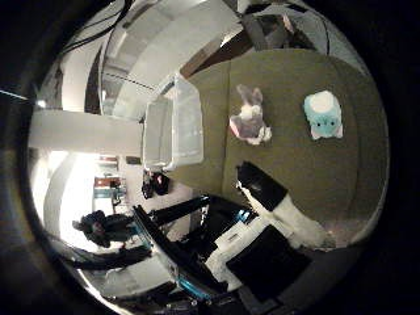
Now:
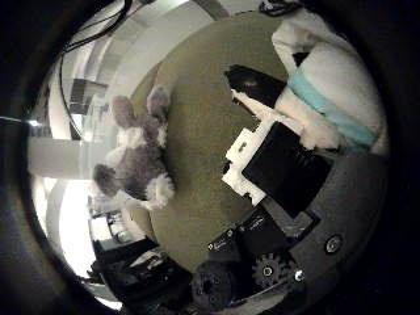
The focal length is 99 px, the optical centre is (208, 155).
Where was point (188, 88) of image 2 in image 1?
[272, 95]
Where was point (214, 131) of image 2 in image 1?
[287, 115]
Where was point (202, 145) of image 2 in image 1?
[282, 119]
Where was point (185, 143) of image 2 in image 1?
[274, 118]
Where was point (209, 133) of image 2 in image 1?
[285, 115]
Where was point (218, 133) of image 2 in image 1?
[288, 116]
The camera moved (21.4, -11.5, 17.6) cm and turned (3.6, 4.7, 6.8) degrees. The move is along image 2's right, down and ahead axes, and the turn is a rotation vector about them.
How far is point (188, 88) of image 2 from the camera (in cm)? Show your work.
Match in image 1: (272, 95)
Lens distortion: too large to triangulate
Estimated depth ≈ 13.8 cm
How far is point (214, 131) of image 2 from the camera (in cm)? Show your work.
Match in image 1: (287, 115)
Lens distortion: too large to triangulate
Estimated depth ≈ 10.9 cm
